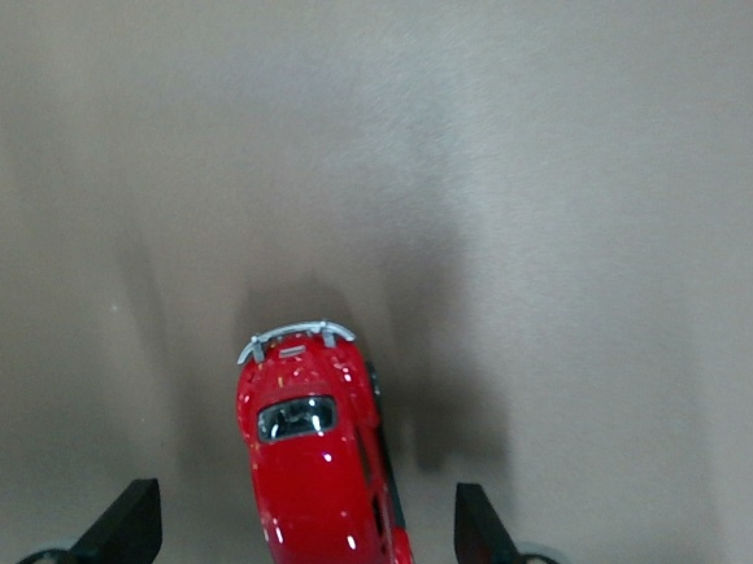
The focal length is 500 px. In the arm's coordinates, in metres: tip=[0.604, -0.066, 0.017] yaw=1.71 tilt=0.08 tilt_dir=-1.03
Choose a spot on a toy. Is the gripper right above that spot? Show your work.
Toy: at (318, 480)
Where the gripper would land: (312, 495)
Offset right in the image ≈ 0.006 m
Offset up in the image ≈ 0.018 m
Image right, in the arm's axes = (cos(yaw), sin(yaw)) = (cos(1.71), sin(1.71)) = (-0.139, 0.990)
Image up, in the arm's axes = (-sin(yaw), cos(yaw)) = (-0.990, -0.139)
Move = offset right · image right + offset up · image up = 0.006 · (-0.139, 0.990) + 0.018 · (-0.990, -0.139) = (-0.019, 0.003) m
New position = tip + move = (0.604, -0.066) + (-0.019, 0.003) = (0.585, -0.063) m
Distance to move = √((-0.019)² + 0.003²) = 0.019 m
Lined up (within 0.02 m)? 0.019 < 0.02, so yes
